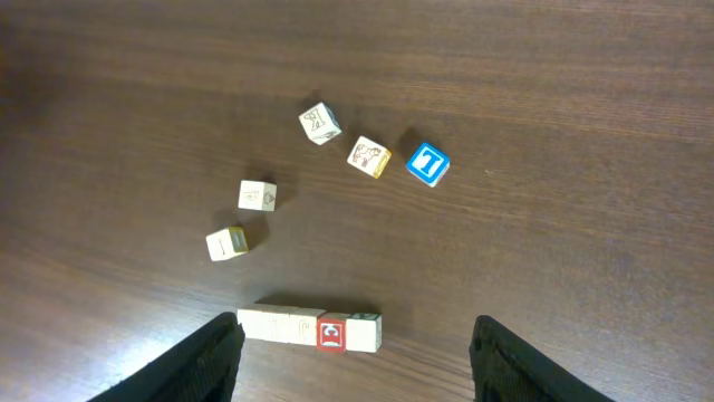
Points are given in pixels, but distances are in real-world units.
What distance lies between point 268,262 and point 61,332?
1.089 feet

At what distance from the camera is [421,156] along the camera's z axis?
345 mm

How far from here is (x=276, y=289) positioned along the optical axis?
41.0cm

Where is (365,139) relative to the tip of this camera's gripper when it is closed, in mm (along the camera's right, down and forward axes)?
(12, -96, 267)

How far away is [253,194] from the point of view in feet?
1.29

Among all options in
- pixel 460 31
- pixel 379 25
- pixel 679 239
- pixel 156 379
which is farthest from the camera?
pixel 379 25

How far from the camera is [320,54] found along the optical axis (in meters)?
0.42

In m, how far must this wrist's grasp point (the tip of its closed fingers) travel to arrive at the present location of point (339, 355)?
0.32

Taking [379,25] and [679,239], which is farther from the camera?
[379,25]

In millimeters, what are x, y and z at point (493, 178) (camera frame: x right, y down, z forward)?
(137, -22, 355)

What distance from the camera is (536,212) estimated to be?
0.34 m

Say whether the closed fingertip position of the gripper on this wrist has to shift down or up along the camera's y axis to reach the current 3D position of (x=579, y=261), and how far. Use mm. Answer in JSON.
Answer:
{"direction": "down", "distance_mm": 22}

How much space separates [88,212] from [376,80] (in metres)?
0.43

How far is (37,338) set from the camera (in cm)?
50.4

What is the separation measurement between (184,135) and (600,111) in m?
0.46

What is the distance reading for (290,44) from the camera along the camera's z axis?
428mm

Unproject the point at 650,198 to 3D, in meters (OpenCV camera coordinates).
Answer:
(0.264, -0.002, 0.318)

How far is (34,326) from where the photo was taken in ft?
1.67

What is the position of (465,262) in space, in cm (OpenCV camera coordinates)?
(11.0, 6.2, 35.7)

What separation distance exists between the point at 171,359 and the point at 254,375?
39.0cm

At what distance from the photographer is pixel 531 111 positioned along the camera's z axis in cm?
35.0

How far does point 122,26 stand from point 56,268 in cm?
35.3

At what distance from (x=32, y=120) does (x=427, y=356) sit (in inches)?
25.49

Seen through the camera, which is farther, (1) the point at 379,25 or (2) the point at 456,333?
(1) the point at 379,25

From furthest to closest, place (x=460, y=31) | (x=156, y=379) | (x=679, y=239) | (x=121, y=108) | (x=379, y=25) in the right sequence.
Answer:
(x=121, y=108) > (x=379, y=25) > (x=460, y=31) > (x=679, y=239) > (x=156, y=379)

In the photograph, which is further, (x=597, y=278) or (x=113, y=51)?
(x=113, y=51)

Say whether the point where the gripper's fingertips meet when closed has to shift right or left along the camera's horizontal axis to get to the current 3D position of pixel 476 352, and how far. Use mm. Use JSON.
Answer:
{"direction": "right", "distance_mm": 32}
